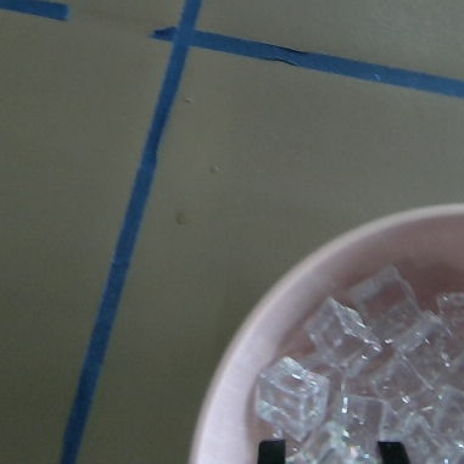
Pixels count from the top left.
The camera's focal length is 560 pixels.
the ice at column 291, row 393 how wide 1.2 in
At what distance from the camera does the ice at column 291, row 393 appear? 9.6 in
